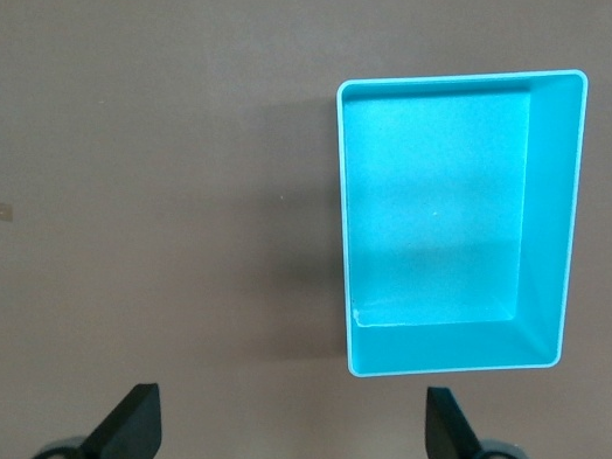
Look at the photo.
Which is closer to the camera if you compare the surface at <486, 56> and the surface at <197, 443>?
A) the surface at <197, 443>
B) the surface at <486, 56>
B)

Is the surface at <95, 290> located more distant from the camera compared to the surface at <526, 116>?
A) Yes
B) No
A)

For this image, determine the depth of the surface at <90, 95>.
A) 97 cm
B) 54 cm
B)

What's the distance from my viewpoint to the surface at <311, 4>?
A) 23 cm
B) 50 cm
B)

Would you say the surface at <147, 85> lies more than 21 cm from where the camera is?
A) Yes
B) No
A)

